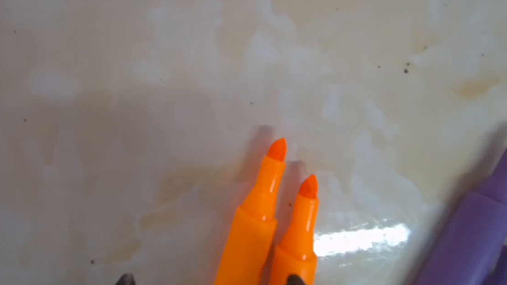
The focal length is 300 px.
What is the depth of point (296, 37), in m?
0.112
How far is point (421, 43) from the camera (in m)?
0.113
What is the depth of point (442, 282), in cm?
10.6
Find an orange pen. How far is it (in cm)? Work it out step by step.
Pixel: (254, 224)
Endpoints: (220, 260), (261, 273)
Span in pixels = √((261 - 220)² + (273 - 260)²) = 43 px
Actual span ≈ 1.5 cm
Depth = focal length · actual span / span in pixels = 300 · 1.5 / 43 = 10.5 cm
